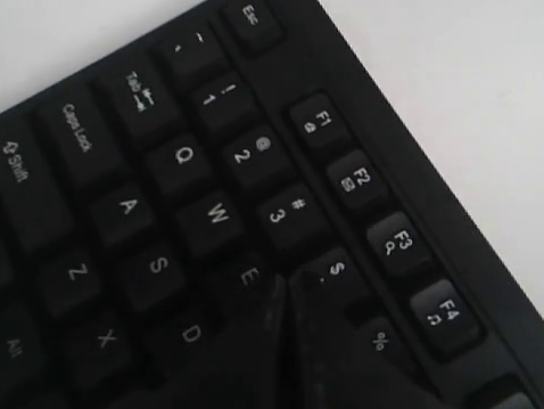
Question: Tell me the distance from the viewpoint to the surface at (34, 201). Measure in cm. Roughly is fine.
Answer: Roughly 15 centimeters.

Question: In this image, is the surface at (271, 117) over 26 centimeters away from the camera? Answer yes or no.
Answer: No.

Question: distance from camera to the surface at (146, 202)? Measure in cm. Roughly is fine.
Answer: Roughly 15 centimeters.

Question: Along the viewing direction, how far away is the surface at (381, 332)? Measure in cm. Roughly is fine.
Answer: Roughly 13 centimeters.

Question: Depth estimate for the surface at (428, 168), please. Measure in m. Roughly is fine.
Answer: Roughly 0.14 meters.

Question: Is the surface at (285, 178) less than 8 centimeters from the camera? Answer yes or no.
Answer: No.

